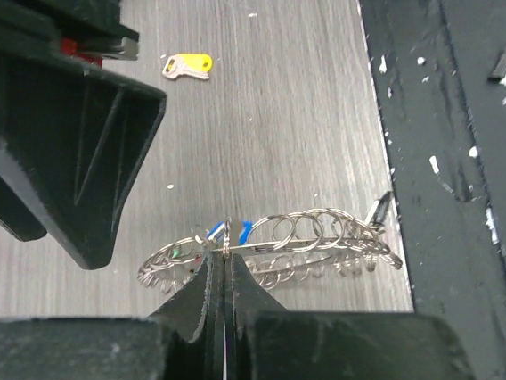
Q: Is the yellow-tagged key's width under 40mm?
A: Yes.
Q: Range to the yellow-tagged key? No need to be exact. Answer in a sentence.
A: The depth is 347mm.
